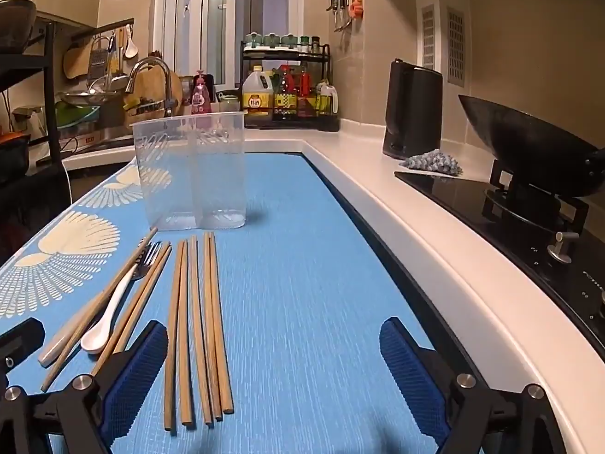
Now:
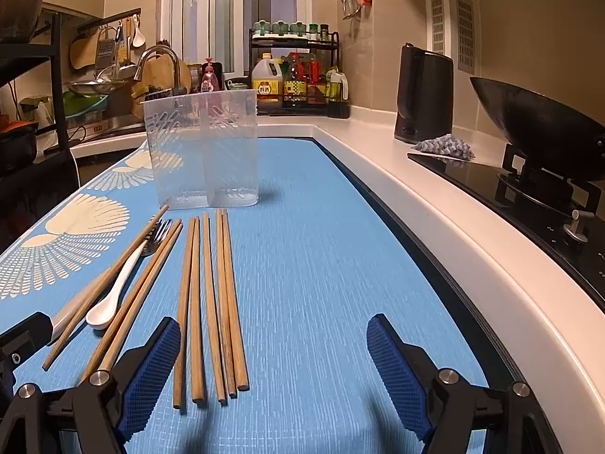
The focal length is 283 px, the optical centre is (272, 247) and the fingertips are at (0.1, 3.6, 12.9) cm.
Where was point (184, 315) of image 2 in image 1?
[173, 341]
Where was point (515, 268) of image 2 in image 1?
[493, 292]
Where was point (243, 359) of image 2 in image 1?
[228, 384]
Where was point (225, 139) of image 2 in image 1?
[214, 155]
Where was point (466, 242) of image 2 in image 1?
[446, 267]
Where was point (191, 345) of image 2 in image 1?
[180, 369]
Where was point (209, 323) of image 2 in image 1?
[196, 349]
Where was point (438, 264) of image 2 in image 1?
[420, 288]
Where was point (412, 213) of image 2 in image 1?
[395, 237]
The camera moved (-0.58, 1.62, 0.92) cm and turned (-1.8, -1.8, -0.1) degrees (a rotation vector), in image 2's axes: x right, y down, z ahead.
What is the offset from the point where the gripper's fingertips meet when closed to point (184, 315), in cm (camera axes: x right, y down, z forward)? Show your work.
Same point in image 1: (173, 341)
Lens distortion: too large to triangulate
Depth by eye ≈ 18.6 cm
Right of the camera ≈ -6.2 cm
Down from the camera ≈ 4.7 cm
Offset = (right, down, depth) - fingertips = (-6.2, 4.7, 18.6) - (0.1, 3.6, 12.9) = (-6.3, 1.1, 5.7) cm
Would closing now pinch that exact spot? no
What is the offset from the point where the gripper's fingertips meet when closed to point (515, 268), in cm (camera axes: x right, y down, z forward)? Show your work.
Same point in image 1: (493, 292)
Lens distortion: too large to triangulate
Depth by eye ≈ 14.8 cm
Right of the camera ≈ 17.6 cm
Down from the camera ≈ 1.5 cm
Offset = (right, down, depth) - fingertips = (17.6, 1.5, 14.8) - (0.1, 3.6, 12.9) = (17.5, -2.1, 1.9) cm
Would closing now pinch that exact spot? no
